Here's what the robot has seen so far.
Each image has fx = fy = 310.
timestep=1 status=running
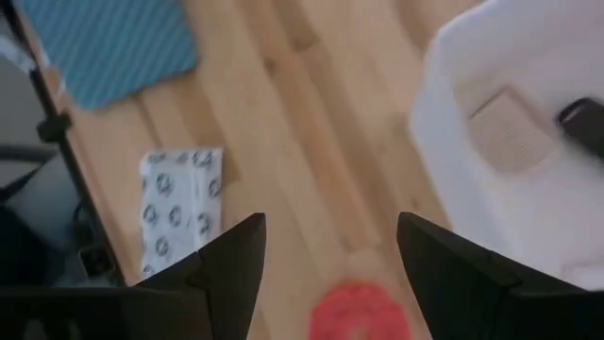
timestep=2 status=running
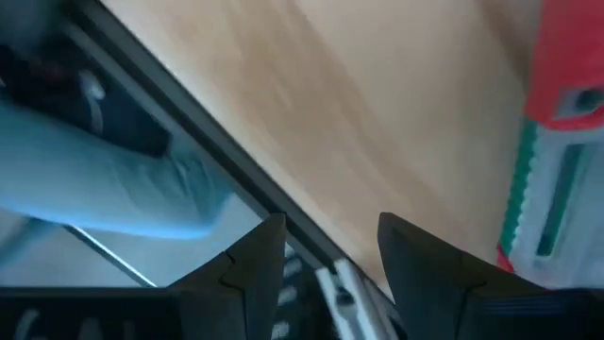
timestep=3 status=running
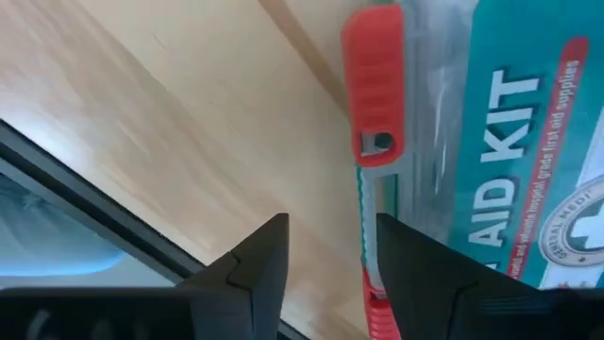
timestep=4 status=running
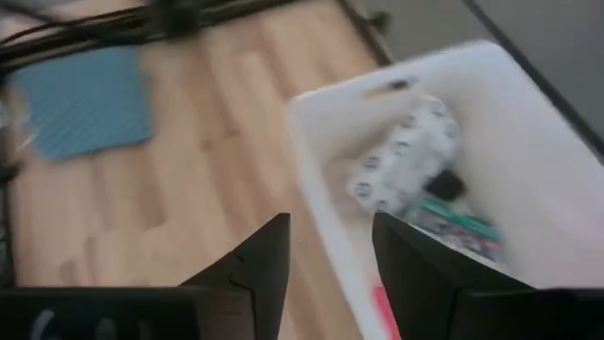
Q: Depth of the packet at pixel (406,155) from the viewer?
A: 43.6 centimetres.
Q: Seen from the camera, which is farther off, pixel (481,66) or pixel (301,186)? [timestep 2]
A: The more distant is pixel (301,186).
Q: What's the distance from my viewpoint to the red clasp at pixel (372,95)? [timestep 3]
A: Roughly 9.3 centimetres.
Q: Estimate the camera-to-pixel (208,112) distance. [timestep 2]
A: That's 13.6 centimetres.
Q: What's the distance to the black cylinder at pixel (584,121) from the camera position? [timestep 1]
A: Maybe 31.4 centimetres.
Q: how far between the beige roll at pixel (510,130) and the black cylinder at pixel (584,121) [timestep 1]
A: Straight line: 7.4 centimetres.
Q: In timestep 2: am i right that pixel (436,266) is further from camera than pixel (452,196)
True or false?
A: false
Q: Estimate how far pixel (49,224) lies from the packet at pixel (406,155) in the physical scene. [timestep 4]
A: It comes to 58.7 centimetres.
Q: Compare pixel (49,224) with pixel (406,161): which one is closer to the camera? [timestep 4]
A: The closer one is pixel (406,161).
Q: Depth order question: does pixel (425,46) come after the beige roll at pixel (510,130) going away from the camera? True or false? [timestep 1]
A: true
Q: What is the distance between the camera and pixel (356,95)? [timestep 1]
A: The depth is 38.8 centimetres.
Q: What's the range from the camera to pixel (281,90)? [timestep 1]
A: Pixel (281,90) sits about 40.6 centimetres away.
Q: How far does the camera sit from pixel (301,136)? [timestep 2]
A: Somewhere near 13.8 centimetres.
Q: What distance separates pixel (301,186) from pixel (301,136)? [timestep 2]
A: About 2.6 centimetres apart.
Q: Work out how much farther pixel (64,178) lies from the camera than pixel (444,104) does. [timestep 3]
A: Roughly 4.1 centimetres.
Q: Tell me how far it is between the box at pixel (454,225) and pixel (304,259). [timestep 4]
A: Somewhere around 25.3 centimetres.
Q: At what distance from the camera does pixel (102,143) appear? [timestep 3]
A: Around 13.2 centimetres.
